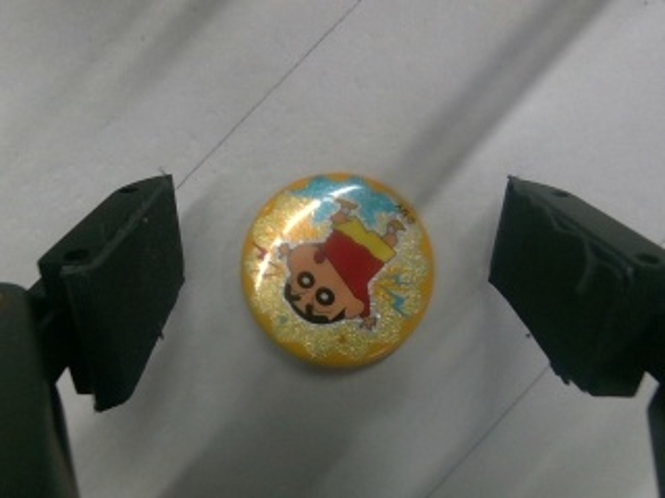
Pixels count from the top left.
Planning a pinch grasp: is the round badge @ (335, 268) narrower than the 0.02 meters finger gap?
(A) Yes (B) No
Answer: B
